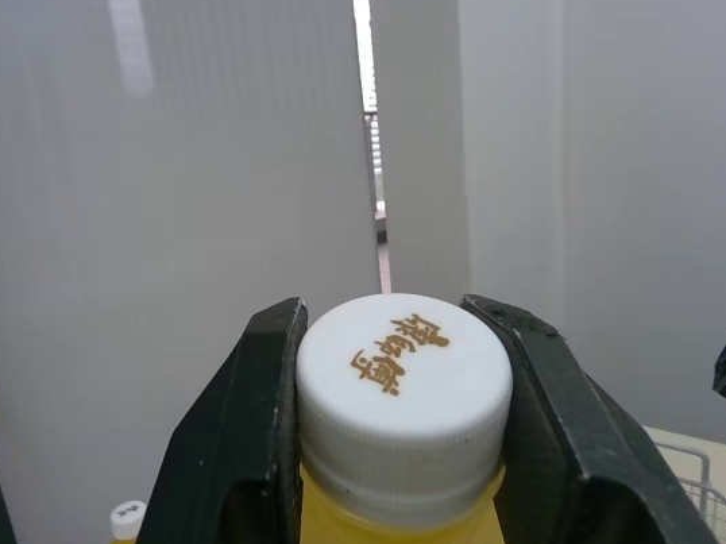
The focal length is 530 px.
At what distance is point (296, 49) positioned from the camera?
2.811 ft

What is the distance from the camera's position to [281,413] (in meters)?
0.066

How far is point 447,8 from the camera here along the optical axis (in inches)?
32.89

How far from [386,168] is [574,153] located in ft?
1.125

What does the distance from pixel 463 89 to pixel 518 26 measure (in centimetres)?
17.5

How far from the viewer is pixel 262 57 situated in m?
0.817

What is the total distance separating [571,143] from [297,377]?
3.335 feet

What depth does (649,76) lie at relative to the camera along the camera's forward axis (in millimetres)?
876

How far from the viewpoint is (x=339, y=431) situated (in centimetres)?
6.9

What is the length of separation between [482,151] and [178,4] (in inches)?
20.50

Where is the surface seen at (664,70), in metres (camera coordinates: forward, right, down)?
(0.864, 0.485, -0.324)

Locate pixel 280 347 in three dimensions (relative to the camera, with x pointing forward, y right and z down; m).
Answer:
(0.076, -0.012, 0.011)

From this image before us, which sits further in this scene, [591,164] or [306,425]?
[591,164]

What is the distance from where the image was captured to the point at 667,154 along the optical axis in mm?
890

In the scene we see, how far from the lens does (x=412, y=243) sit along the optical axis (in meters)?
1.040

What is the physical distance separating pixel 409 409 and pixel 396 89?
3.084 ft

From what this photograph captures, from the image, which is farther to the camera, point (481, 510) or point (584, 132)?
point (584, 132)

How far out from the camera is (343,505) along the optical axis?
0.073m

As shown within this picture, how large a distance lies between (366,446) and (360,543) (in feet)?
0.056

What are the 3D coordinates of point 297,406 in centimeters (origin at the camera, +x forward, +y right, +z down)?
(7.6, -0.9, 1.9)
